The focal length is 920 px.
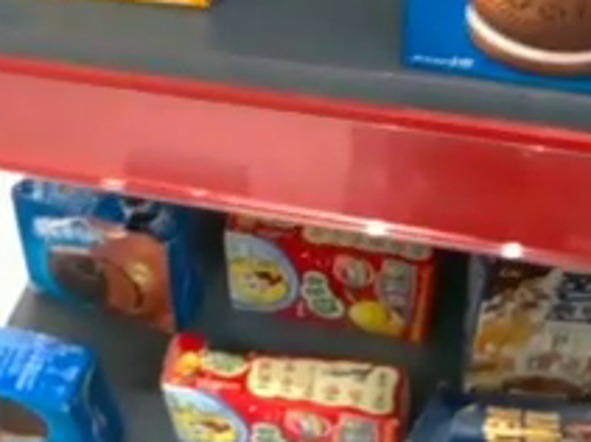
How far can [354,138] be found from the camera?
287 mm

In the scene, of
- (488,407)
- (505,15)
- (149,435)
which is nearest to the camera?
(505,15)

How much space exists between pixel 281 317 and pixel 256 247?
0.071 meters

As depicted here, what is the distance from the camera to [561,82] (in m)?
0.284

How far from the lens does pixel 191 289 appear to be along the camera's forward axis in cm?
70.0

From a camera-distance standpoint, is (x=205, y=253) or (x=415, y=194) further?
(x=205, y=253)

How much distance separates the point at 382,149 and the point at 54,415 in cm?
37.9

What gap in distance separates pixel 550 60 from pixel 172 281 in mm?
436

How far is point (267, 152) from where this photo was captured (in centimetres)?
29.7

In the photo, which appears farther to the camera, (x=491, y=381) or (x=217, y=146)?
(x=491, y=381)

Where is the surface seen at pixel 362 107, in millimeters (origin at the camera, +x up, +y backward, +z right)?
(35, -285, 21)

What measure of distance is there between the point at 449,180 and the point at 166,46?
0.102 metres

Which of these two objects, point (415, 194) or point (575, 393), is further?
point (575, 393)

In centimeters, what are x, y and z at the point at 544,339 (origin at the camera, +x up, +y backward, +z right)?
(-7.8, -61.9, 16.3)

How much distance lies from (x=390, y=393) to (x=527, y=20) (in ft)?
1.148

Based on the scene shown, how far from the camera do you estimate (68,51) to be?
30.3 cm

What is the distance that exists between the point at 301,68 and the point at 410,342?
1.419ft

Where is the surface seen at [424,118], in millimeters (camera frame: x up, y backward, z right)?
(31, -282, 39)

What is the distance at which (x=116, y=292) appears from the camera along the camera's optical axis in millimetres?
696

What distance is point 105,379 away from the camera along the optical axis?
2.027 ft

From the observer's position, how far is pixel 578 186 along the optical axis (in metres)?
0.280

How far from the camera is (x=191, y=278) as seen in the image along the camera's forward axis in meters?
0.696

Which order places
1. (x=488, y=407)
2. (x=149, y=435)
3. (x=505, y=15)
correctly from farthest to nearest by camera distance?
(x=149, y=435), (x=488, y=407), (x=505, y=15)
